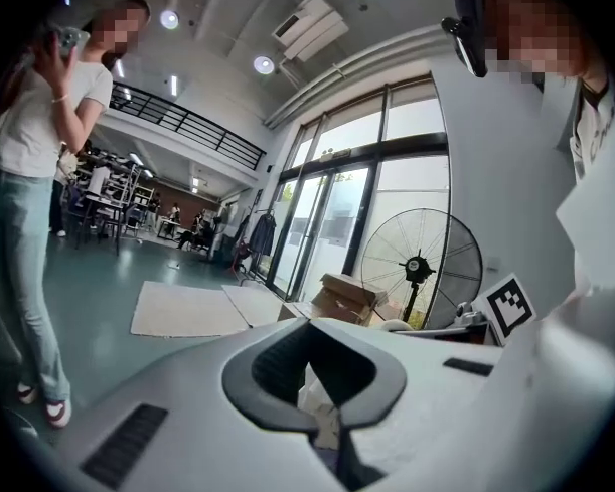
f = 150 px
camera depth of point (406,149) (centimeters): 159.2
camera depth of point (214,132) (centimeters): 325.6
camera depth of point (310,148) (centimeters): 318.5
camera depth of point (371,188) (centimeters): 189.8
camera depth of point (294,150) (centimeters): 385.0
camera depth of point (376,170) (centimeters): 189.4
